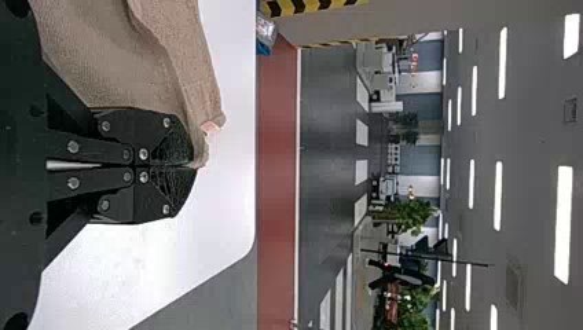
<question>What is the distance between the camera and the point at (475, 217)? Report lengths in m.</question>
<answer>roughly 7.237m</answer>
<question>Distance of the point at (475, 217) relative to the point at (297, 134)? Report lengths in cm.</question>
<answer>roughly 619.5cm</answer>
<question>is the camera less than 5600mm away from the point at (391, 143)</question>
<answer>no</answer>
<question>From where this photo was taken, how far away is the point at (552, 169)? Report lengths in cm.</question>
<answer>roughly 350.6cm</answer>
